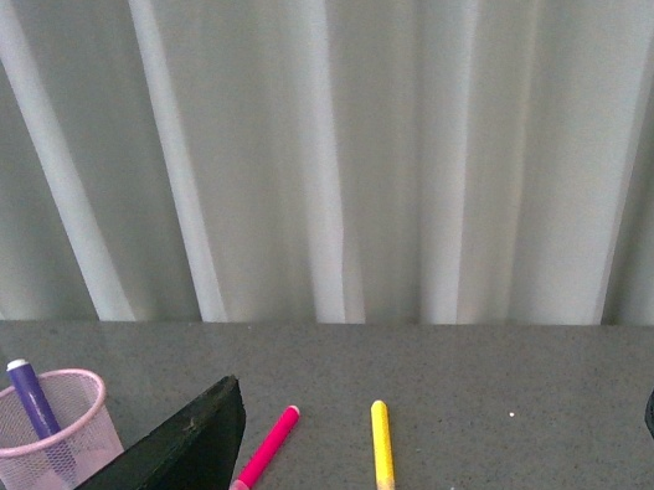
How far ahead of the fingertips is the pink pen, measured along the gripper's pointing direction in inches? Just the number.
8.5
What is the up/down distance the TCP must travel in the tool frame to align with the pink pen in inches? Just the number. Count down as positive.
11.4
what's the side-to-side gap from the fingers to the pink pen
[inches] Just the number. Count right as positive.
-5.2
